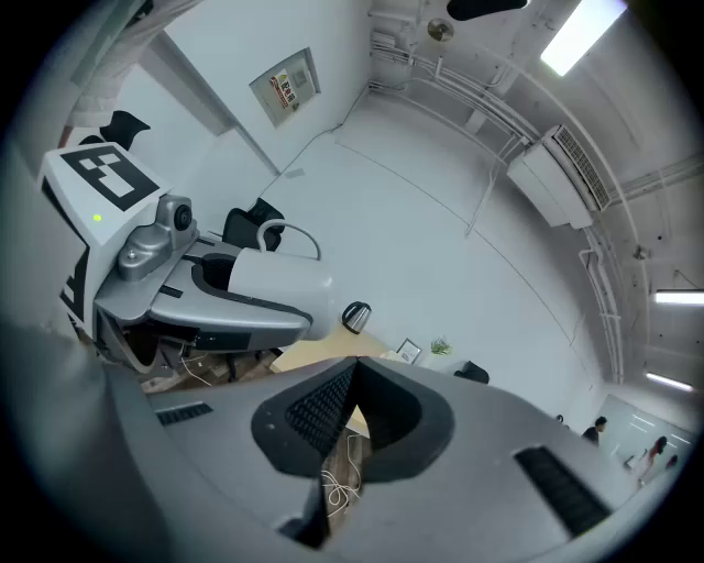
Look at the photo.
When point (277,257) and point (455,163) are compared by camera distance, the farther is point (455,163).
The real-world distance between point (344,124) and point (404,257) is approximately 5.5 feet.
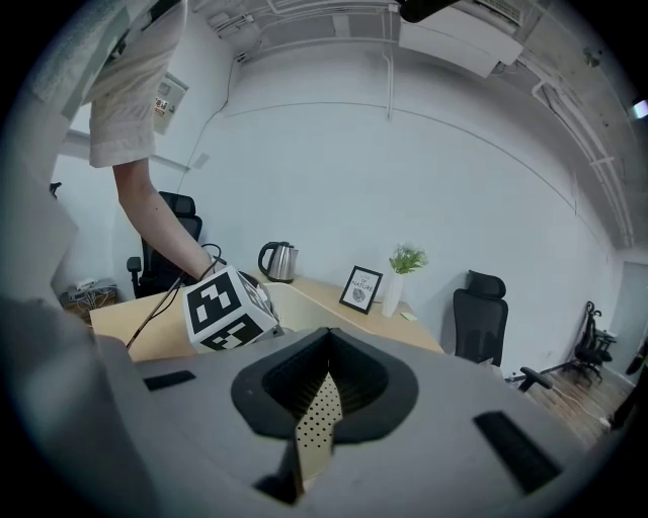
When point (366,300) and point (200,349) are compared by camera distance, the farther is point (366,300).
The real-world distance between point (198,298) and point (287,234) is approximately 3.3 feet.
